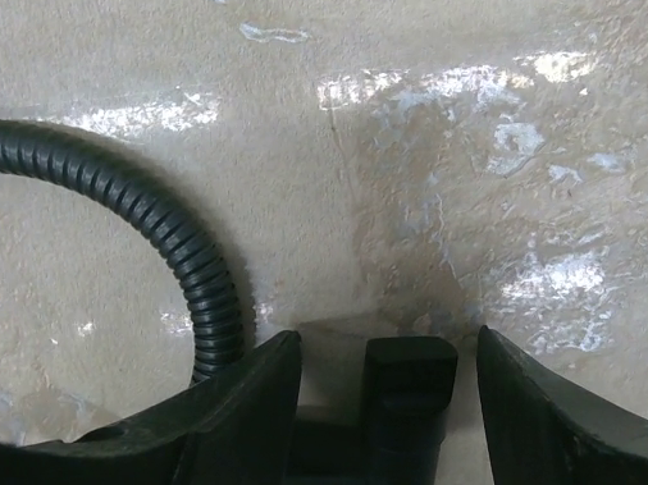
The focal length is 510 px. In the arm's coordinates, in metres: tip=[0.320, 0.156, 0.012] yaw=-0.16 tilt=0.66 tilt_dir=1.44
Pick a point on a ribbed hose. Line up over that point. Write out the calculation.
Ribbed hose: at (5, 147)
Going straight down, the gripper lands at: (385, 340)
Error right in the picture ≈ -0.098 m
Error up in the picture ≈ 0.055 m
Picture right, in the arm's axes = (cos(yaw), sin(yaw)) = (cos(-0.16), sin(-0.16)) = (0.987, -0.159)
Picture up, in the arm's axes = (-sin(yaw), cos(yaw)) = (0.159, 0.987)
Move = error right × picture right + error up × picture up = -0.098 × (0.987, -0.159) + 0.055 × (0.159, 0.987) = (-0.088, 0.070) m
Target = tip + move = (0.320, 0.156) + (-0.088, 0.070) = (0.232, 0.226) m
Distance to move = √((-0.088)² + 0.070²) = 0.112 m
Already lined up (within 0.02 m)? 0.112 ≥ 0.02, so no
